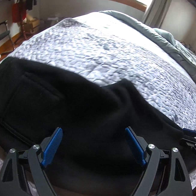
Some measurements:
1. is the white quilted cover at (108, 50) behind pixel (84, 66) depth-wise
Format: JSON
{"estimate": true}
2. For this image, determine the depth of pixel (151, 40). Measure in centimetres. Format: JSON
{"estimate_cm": 78}
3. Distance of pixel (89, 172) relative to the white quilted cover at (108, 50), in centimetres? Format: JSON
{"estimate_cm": 37}
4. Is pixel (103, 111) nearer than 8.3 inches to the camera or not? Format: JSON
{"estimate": true}
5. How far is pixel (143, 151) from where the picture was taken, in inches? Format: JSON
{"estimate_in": 3}
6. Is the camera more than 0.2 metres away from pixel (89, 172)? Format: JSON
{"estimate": false}
